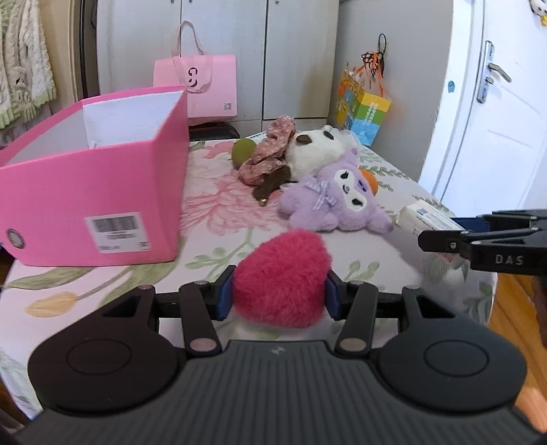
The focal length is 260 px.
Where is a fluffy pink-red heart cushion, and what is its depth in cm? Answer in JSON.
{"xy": [278, 284], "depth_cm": 12.3}
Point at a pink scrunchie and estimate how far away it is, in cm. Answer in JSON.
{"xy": [265, 161], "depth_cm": 30.3}
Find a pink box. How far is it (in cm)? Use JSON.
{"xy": [92, 182], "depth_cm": 14.5}
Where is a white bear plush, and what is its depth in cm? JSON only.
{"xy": [316, 149], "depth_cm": 30.4}
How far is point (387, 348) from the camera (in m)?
0.054
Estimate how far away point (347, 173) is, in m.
0.262
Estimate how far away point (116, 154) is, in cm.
14.1
